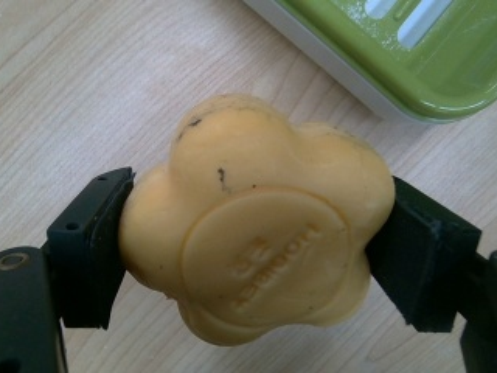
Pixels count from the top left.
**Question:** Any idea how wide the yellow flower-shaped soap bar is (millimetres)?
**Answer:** 60mm

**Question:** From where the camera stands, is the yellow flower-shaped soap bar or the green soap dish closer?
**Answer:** The yellow flower-shaped soap bar

